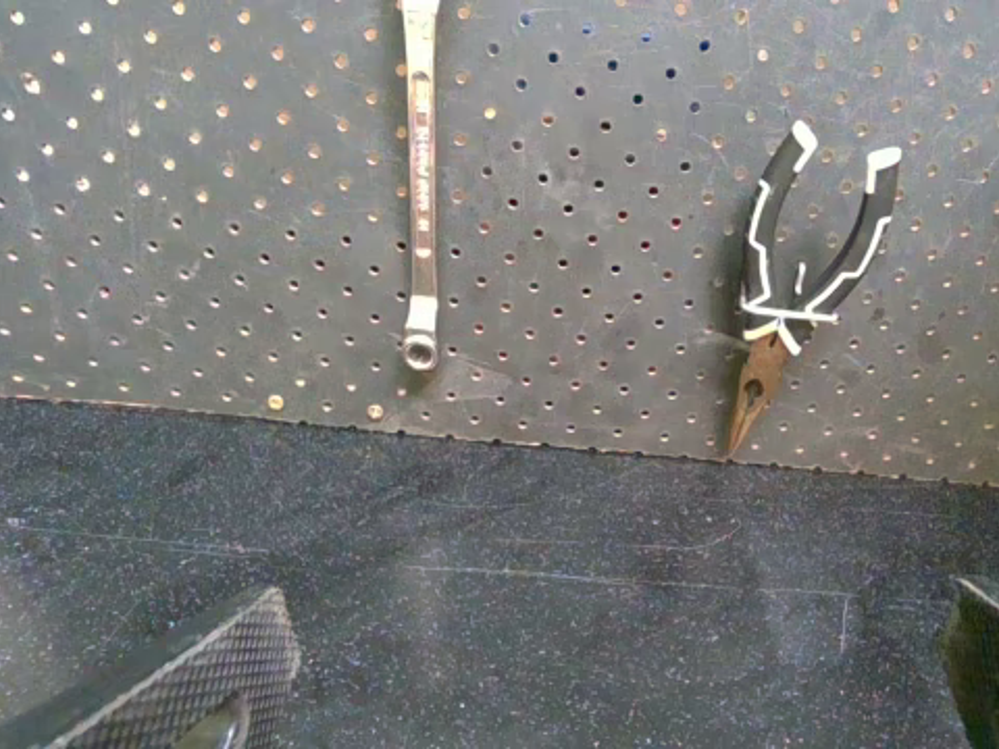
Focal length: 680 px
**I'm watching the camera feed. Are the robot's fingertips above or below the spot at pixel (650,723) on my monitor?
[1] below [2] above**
2

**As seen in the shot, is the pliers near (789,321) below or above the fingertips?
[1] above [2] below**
1

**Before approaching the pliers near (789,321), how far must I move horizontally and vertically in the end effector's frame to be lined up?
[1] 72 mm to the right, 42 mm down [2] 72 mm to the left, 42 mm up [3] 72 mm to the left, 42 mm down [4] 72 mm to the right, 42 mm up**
1

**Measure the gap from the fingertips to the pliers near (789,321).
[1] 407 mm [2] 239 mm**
2

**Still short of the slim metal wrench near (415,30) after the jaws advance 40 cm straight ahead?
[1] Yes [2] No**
2

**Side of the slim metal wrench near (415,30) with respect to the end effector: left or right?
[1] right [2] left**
2

